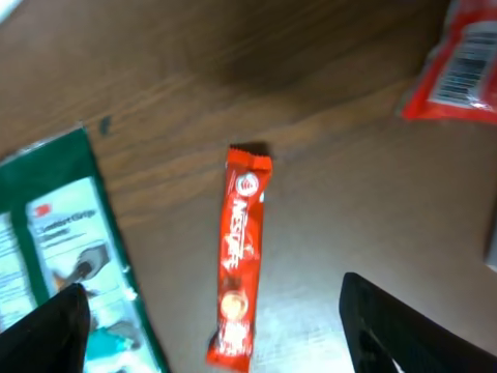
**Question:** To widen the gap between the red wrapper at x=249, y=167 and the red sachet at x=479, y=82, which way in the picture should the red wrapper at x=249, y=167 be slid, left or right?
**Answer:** left

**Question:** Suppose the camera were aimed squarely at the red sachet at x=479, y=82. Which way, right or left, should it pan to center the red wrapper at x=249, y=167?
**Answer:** left

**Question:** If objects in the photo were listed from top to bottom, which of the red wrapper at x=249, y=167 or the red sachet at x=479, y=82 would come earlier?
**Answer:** the red sachet

